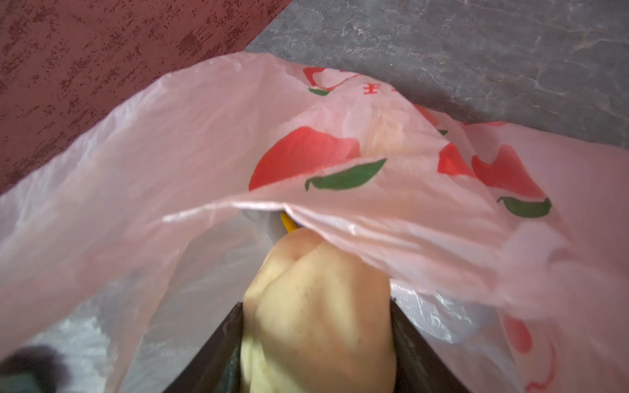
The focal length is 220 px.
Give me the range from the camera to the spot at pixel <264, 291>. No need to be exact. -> I'd say 0.08m.
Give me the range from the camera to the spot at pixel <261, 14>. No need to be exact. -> I'd say 0.44m.
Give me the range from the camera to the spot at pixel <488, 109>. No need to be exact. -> I'd say 0.25m.
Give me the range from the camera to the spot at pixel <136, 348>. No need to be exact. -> I'd say 0.09m.
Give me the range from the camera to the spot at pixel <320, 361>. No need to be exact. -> I'd say 0.07m.
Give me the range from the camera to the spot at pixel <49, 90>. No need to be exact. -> I'd say 0.32m.
